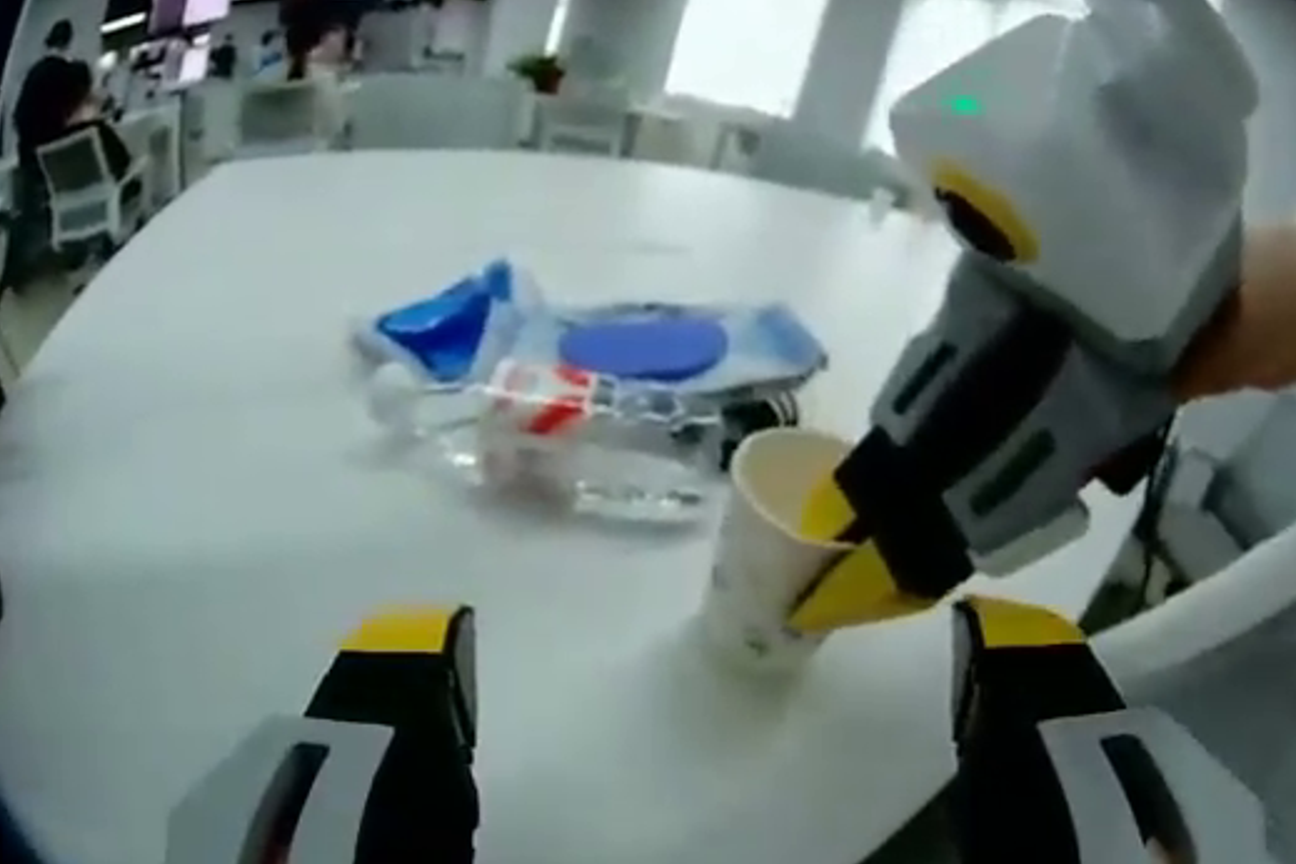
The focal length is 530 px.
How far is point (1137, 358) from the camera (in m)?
0.09
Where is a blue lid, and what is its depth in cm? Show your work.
Pixel: (665, 350)
Endpoints: (560, 349), (725, 349)
Size in pixels = 725 − 560 = 165 px
True size ≈ 10.7 cm
Distance = focal length × true size ÷ size in pixels = 530 × 10.7 ÷ 165 = 34.4 cm
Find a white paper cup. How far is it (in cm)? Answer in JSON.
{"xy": [765, 563], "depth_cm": 16.0}
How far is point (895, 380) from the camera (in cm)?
15.8
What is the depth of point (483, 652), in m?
0.17
